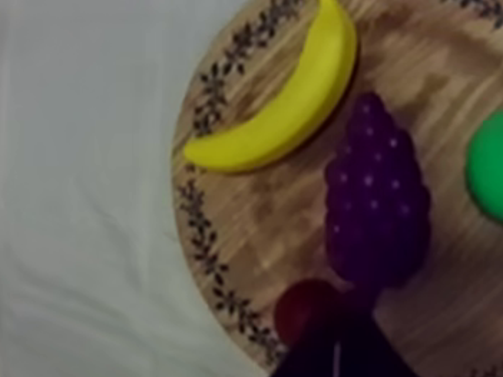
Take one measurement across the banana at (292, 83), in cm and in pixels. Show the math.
Actual size ≈ 13.3 cm
Endpoints: (225, 171), (347, 13)
Apparent size = sqrt((347 - 225)^2 + (171 - 13)^2) = 200 px
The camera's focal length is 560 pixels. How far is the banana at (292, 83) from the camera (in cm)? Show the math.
Depth = focal length * actual size / apparent size = 560 * 13.3 / 200 = 37.2 cm
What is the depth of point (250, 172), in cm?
40.1
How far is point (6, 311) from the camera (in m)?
0.526
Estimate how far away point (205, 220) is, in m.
0.415
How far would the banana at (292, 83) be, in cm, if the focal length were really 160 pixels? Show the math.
Depth = focal length * actual size / apparent size = 160 * 13.3 / 200 = 10.6 cm
